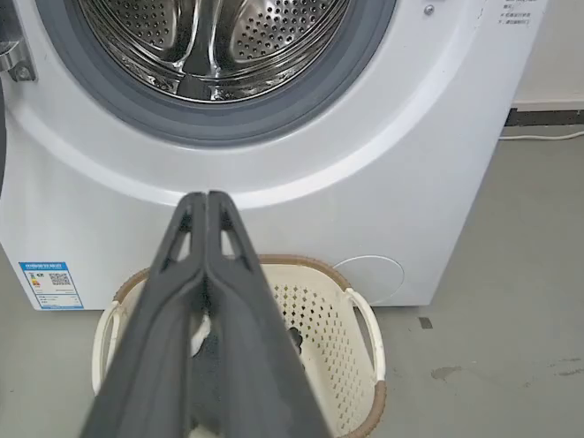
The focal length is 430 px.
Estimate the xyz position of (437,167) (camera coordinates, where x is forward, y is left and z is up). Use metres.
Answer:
(0.509, -0.159, 0.059)

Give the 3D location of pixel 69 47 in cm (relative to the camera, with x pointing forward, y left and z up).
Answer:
(38.1, 21.9, 16.9)

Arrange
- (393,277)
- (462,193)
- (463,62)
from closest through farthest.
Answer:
(463,62), (462,193), (393,277)

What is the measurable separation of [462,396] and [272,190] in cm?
37.7

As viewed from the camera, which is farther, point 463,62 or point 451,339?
point 451,339

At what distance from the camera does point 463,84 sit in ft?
1.450

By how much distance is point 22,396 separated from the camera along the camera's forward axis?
1.828 feet

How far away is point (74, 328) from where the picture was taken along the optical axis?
0.639m

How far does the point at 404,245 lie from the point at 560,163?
642mm

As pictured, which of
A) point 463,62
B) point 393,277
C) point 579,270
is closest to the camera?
point 463,62

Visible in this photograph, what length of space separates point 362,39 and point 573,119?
93.6 cm

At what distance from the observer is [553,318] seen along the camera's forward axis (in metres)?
0.730

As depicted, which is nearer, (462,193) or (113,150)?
(113,150)

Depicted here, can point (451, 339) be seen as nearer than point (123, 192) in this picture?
No

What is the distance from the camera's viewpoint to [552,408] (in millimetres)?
625

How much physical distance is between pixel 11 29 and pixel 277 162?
12.18 inches

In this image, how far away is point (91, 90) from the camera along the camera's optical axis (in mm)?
414

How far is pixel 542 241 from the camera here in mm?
850

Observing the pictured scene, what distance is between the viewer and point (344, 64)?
17.04 inches

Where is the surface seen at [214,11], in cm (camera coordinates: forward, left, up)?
(68.9, 13.0, 35.2)

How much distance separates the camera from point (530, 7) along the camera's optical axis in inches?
15.71

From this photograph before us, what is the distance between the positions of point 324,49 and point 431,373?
1.514 feet

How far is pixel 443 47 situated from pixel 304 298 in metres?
0.350
